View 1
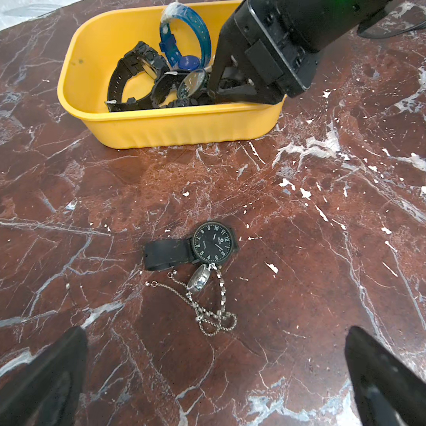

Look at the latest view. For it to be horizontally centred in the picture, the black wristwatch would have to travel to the right.
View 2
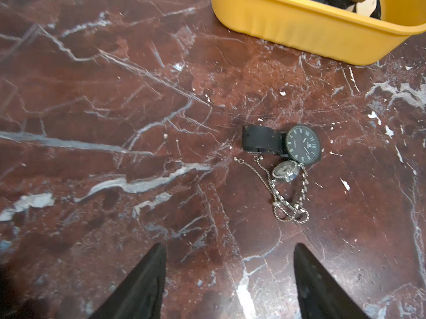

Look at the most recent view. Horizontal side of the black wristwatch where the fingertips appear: left
